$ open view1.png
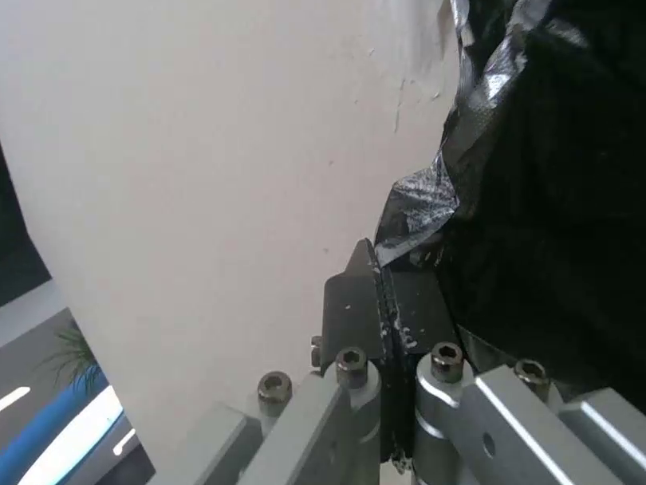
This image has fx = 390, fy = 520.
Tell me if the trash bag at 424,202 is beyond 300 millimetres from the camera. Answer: No
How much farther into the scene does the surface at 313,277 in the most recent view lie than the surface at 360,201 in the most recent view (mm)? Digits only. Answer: 59
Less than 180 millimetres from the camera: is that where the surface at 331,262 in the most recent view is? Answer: No
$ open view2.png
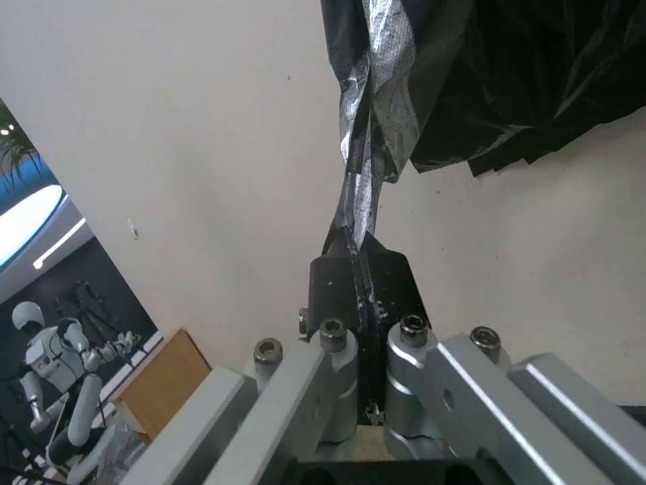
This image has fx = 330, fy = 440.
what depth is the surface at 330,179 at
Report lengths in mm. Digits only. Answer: 553
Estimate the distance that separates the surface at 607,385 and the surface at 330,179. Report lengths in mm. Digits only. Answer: 487
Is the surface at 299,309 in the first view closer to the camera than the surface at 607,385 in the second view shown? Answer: Yes
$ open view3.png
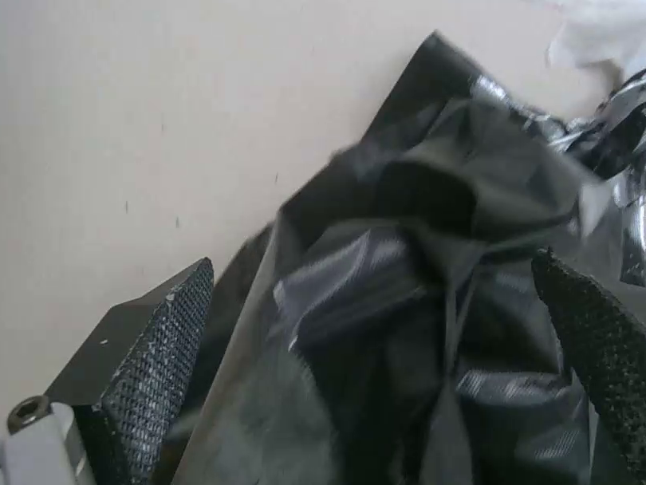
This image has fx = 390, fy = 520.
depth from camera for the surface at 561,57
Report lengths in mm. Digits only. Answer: 272
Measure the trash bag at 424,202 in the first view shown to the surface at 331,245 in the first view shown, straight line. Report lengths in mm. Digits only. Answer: 202
